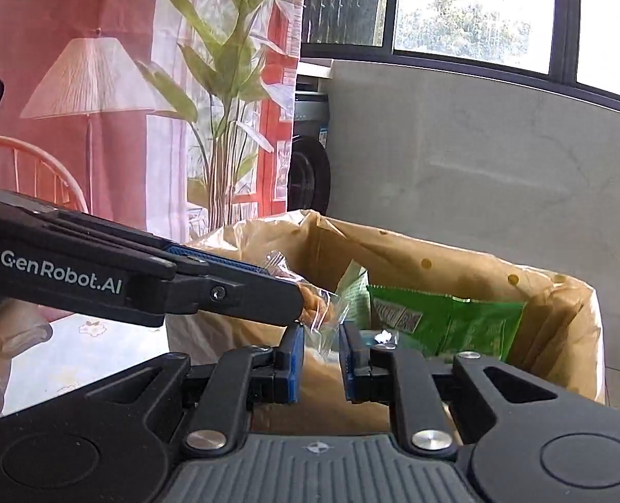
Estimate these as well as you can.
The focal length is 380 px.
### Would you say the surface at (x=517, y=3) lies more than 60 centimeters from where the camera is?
Yes

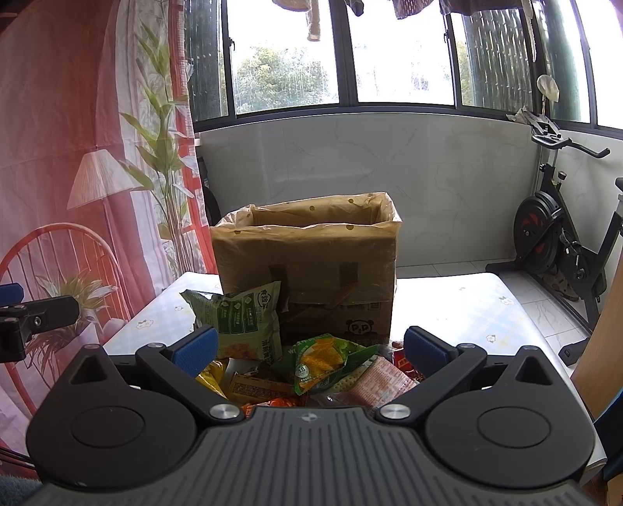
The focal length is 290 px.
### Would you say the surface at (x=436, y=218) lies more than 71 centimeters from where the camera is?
Yes

